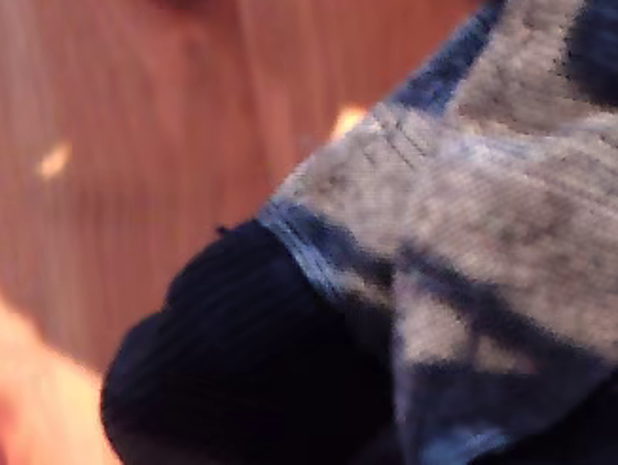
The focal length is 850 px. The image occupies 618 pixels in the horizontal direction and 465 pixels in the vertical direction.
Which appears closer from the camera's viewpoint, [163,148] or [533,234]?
[533,234]

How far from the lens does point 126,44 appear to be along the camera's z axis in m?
0.161

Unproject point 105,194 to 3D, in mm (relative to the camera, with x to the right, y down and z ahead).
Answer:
(-36, -7, 162)

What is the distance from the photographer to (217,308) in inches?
5.00

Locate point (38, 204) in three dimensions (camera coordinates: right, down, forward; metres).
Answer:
(-0.049, -0.005, 0.167)

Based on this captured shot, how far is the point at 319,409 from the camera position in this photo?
4.96 inches

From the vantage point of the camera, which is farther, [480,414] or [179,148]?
[179,148]

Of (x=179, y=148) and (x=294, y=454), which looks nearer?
(x=294, y=454)

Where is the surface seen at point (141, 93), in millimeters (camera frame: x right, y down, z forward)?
(-30, -25, 160)

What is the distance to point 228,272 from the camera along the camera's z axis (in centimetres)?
13.0

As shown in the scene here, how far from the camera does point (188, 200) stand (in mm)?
157

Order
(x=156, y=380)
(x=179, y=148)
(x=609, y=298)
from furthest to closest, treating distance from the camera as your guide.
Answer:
(x=179, y=148), (x=156, y=380), (x=609, y=298)

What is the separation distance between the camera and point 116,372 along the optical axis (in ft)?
0.424

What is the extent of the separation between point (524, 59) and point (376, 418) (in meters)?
0.055

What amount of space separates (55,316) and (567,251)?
103mm

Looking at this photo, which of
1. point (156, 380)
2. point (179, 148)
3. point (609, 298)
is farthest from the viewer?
point (179, 148)

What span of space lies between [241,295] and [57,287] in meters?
0.053

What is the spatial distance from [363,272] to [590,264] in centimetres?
3.7

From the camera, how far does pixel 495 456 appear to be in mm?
103

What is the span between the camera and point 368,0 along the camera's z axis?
14.5cm

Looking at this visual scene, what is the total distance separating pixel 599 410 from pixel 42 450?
0.346 feet

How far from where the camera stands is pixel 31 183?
0.551ft

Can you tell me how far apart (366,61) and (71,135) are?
57 millimetres
